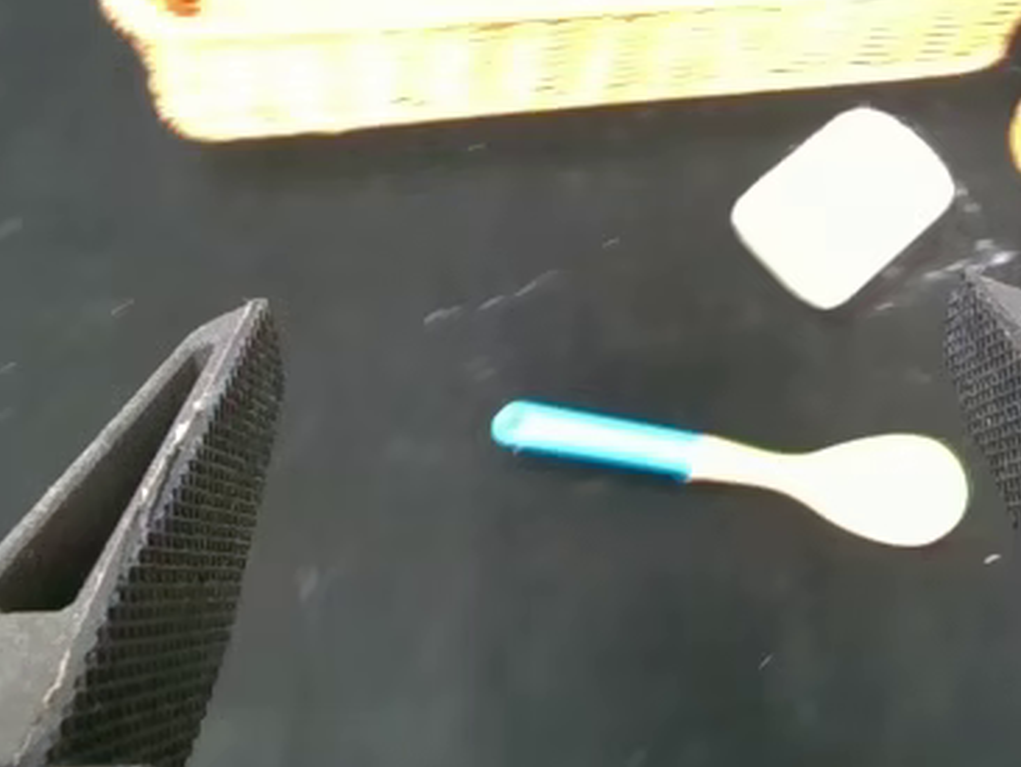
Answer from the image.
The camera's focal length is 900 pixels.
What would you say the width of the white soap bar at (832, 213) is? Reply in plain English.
The white soap bar at (832, 213) measures 62 millimeters across.
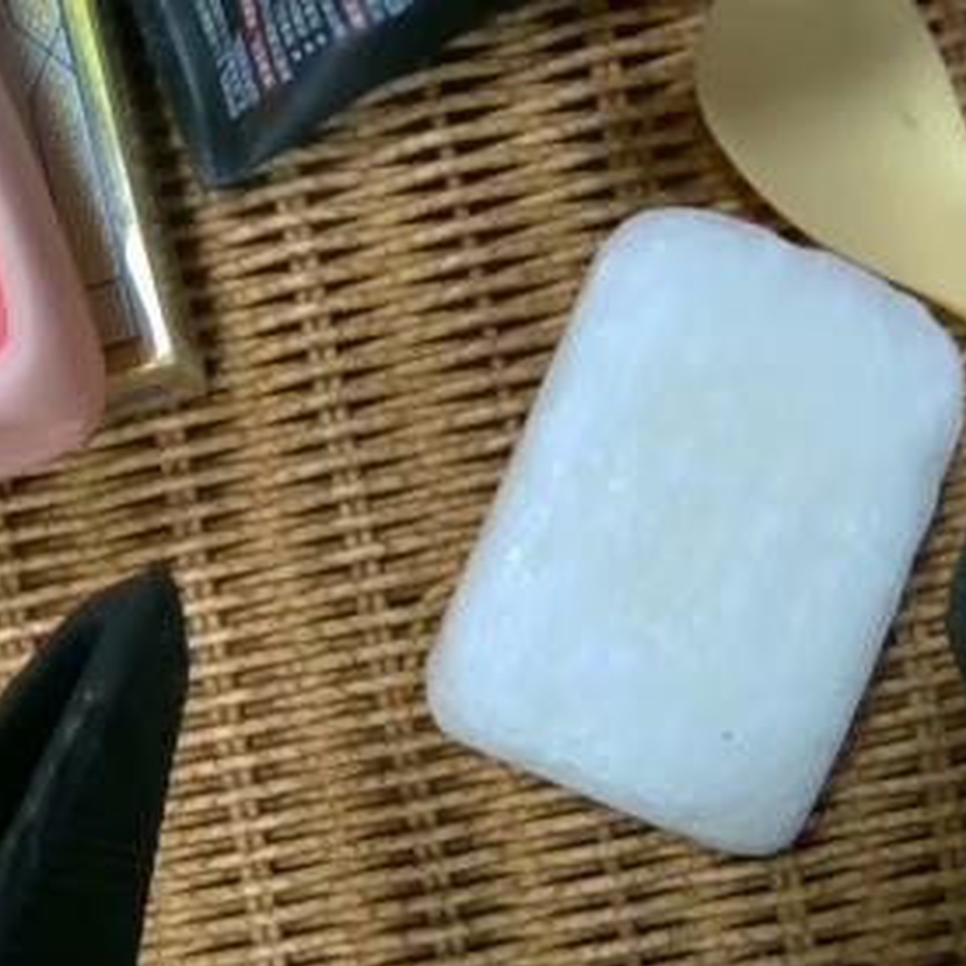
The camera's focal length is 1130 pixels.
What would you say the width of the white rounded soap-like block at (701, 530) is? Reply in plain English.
The white rounded soap-like block at (701, 530) measures 59 millimeters across.
